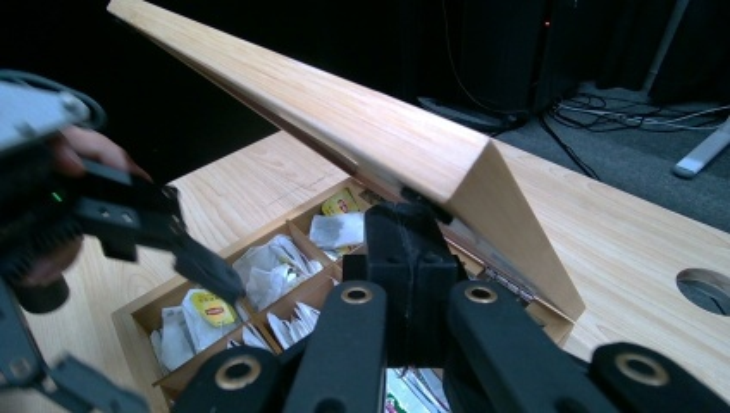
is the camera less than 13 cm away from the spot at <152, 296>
no

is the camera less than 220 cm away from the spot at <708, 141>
yes

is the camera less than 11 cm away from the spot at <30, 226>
no

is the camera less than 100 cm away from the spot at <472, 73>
no

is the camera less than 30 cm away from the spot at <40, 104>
yes

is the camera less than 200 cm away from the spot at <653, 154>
yes

